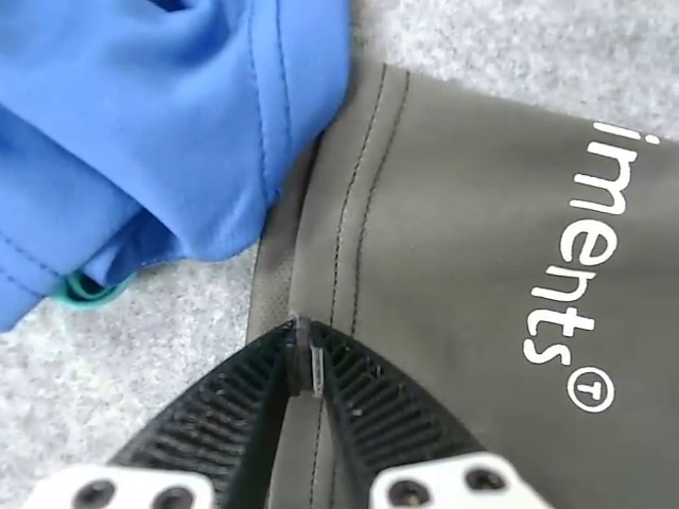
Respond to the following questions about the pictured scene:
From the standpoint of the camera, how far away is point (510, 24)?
131 millimetres

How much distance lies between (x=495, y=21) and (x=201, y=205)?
3.68 inches

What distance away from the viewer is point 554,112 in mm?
129

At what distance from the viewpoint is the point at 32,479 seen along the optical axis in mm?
137

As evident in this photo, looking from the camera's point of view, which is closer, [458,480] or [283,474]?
[458,480]

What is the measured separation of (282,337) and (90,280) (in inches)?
1.84

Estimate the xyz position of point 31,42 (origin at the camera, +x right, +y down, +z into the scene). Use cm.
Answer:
(-5.6, -3.9, 9.0)

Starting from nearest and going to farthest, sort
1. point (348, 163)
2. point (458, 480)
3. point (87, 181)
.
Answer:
point (458, 480) → point (87, 181) → point (348, 163)

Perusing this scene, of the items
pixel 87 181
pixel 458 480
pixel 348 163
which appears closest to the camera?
pixel 458 480

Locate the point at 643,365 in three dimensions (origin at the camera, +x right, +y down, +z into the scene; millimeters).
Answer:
(84, 31, 129)

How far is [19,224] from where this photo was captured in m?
0.100

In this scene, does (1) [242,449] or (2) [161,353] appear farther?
(2) [161,353]

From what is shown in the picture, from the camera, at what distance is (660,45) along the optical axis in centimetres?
13.2

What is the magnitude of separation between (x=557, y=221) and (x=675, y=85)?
5.2 cm

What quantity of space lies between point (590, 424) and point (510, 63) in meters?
0.100

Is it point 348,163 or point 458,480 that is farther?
point 348,163

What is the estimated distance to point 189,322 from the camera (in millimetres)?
135

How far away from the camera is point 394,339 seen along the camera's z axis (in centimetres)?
12.9

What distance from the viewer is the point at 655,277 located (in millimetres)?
128

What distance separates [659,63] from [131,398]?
173 mm

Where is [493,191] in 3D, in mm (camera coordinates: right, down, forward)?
(43, -15, 127)

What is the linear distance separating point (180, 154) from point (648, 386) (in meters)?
0.132

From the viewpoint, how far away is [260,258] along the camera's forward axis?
0.128 meters
